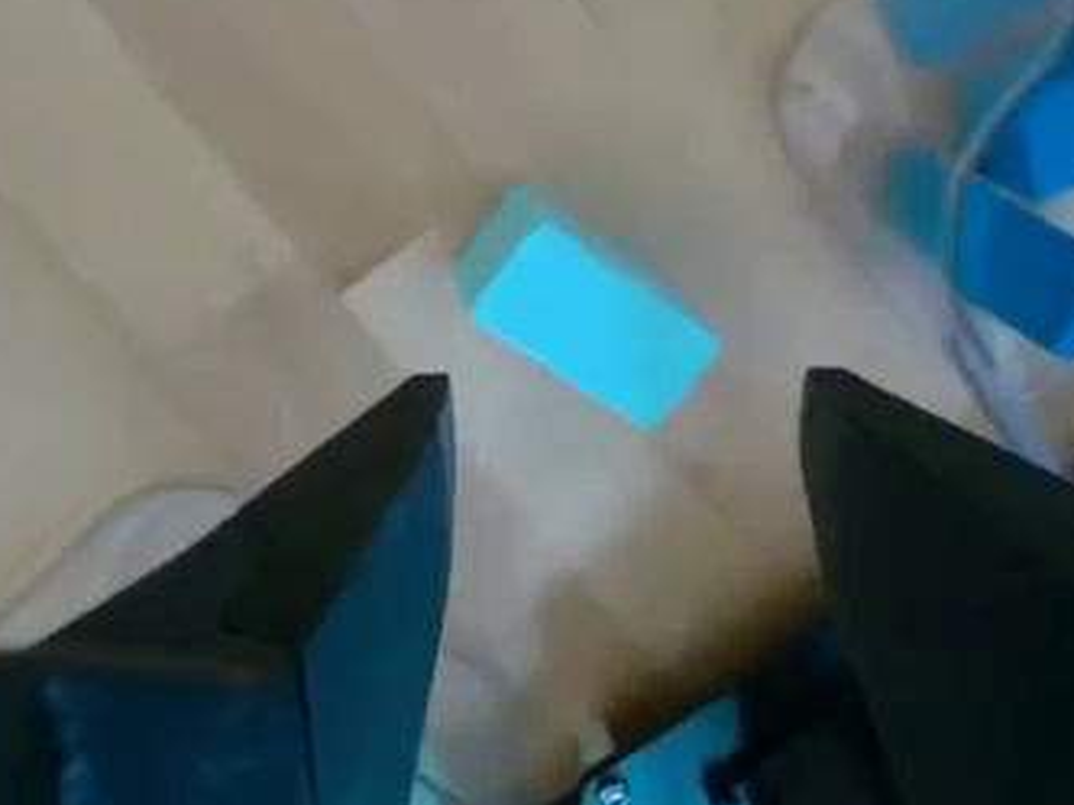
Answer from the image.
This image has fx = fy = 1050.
the pale mint green block width (real): 3.3cm.
the pale mint green block longest visible dimension: 6.8cm.
the pale mint green block depth value: 25.4cm.
